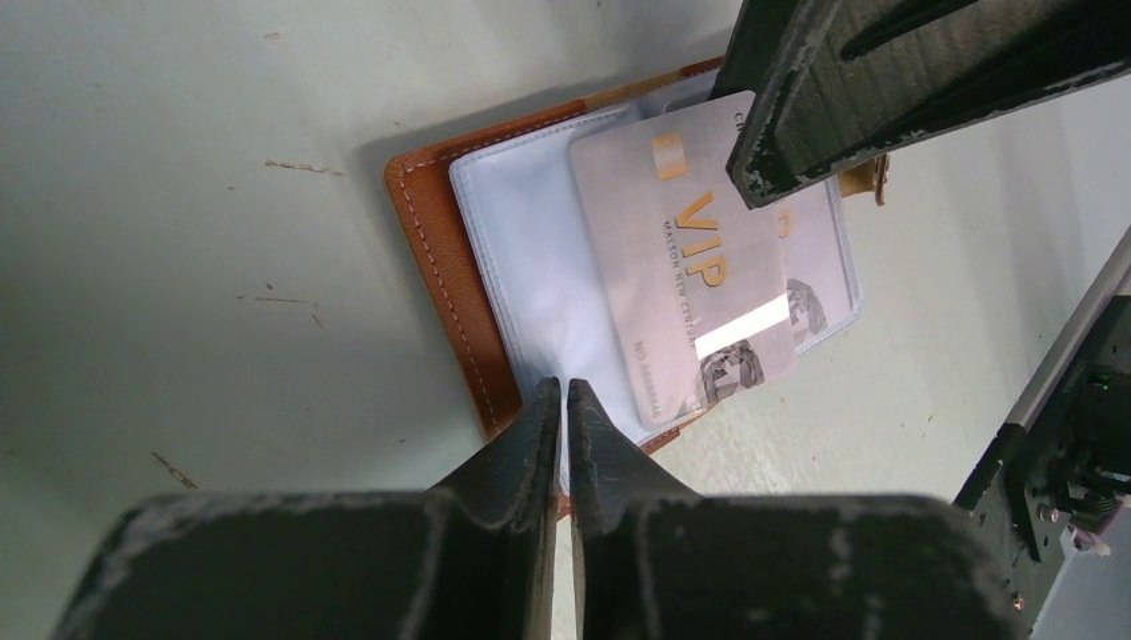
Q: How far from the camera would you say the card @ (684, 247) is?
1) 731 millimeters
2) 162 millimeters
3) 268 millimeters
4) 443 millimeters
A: 2)
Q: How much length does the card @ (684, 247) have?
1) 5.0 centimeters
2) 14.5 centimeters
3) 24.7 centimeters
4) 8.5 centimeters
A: 4)
